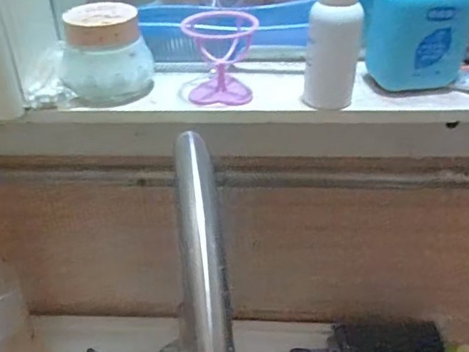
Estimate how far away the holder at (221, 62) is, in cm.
39.3
